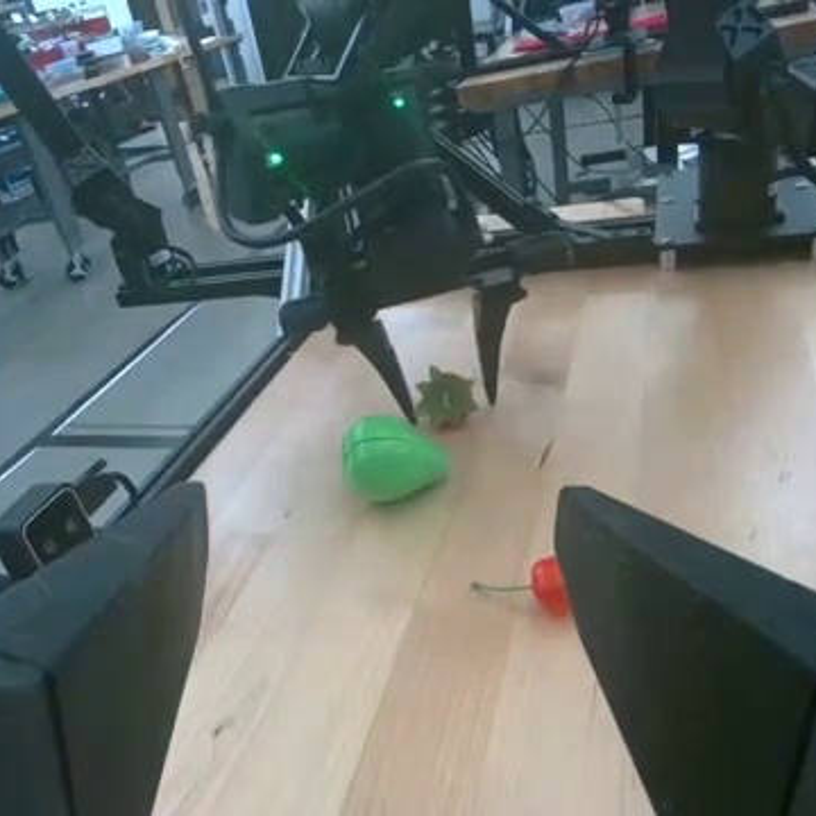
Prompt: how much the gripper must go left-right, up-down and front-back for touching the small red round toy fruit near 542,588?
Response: 8.5 cm right, 13.1 cm down, 17.4 cm forward

